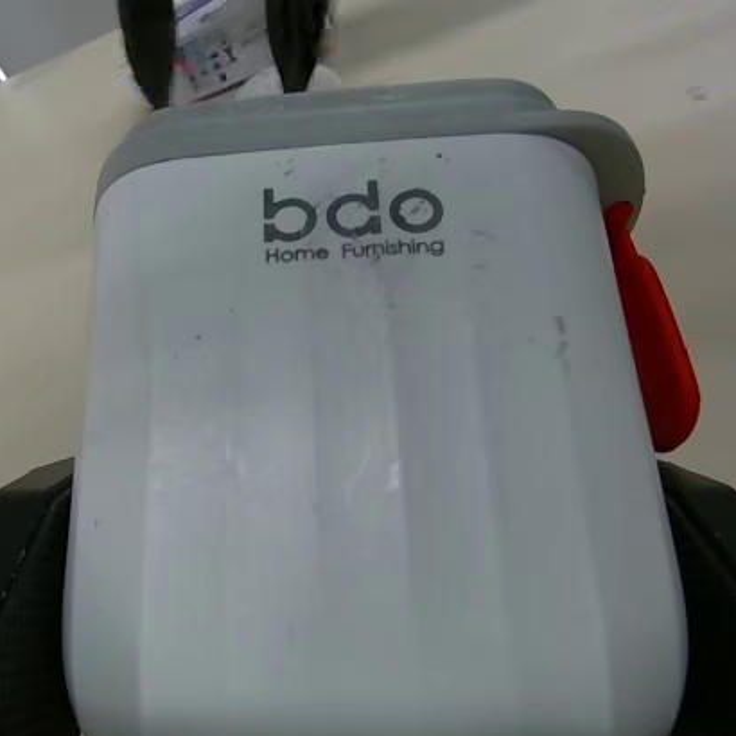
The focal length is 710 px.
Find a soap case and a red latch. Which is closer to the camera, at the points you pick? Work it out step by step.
Soap case: at (365, 447), depth ≈ 6.6 cm
Red latch: at (652, 349), depth ≈ 8.8 cm
Depths: 6.6 < 8.8
Closer to the camera: soap case
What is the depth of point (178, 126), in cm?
8.6
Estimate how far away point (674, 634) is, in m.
0.063
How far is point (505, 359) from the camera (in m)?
0.069
